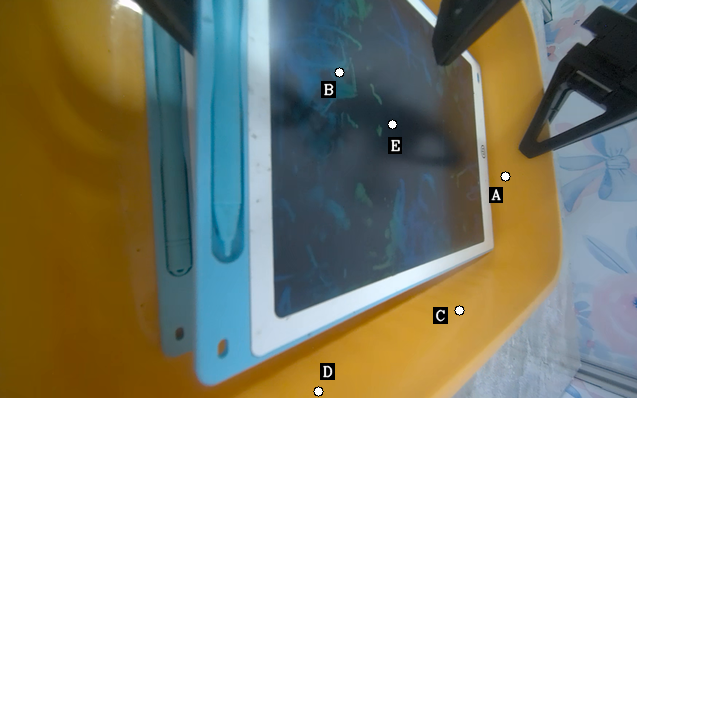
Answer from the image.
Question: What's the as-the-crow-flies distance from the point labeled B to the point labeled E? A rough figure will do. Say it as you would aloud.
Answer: two inches

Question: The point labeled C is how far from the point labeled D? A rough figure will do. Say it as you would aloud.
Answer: four inches

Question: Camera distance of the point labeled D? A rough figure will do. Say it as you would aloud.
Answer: four inches

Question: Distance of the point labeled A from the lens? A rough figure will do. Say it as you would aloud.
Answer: ten inches

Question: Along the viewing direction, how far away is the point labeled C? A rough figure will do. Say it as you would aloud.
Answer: seven inches

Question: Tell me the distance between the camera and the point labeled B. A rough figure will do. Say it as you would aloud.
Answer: five inches

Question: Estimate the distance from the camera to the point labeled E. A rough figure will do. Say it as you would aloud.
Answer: six inches

